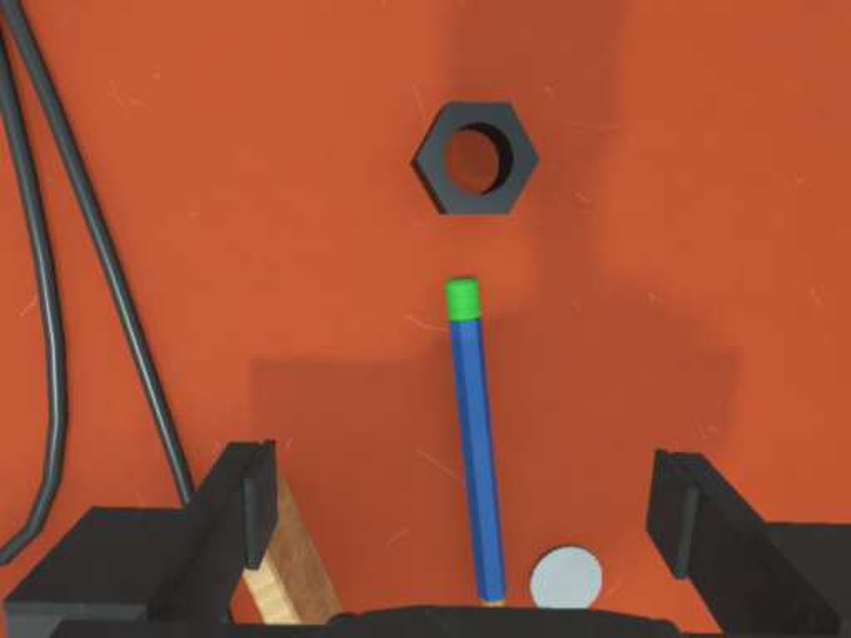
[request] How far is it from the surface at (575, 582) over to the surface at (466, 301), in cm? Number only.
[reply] 9
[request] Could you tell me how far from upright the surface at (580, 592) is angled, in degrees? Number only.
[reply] 90
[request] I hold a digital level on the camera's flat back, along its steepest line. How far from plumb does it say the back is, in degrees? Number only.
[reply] 78
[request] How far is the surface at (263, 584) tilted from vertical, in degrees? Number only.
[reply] 90
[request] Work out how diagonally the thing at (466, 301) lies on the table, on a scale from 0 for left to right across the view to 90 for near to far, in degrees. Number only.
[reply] 84
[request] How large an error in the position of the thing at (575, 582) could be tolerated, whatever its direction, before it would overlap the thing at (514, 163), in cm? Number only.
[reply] 10
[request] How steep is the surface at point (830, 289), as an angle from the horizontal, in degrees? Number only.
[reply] 0
